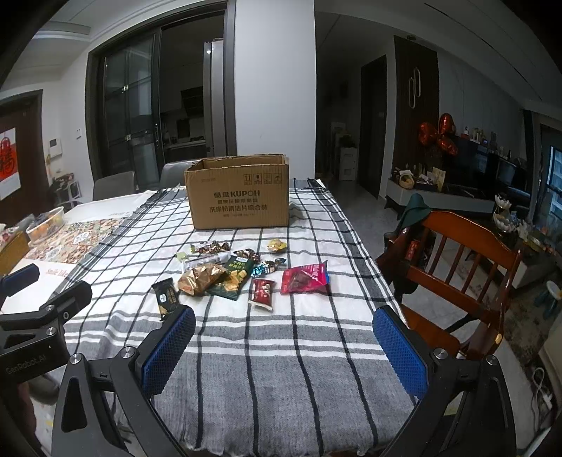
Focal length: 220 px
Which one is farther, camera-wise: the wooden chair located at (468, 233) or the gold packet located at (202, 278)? the wooden chair
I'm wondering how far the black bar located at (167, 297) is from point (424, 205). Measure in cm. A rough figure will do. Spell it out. sixty-one centimetres
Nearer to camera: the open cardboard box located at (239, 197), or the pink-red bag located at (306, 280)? the pink-red bag
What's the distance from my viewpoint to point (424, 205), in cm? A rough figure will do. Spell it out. forty-eight centimetres
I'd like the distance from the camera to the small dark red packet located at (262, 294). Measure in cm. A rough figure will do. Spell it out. thirty centimetres
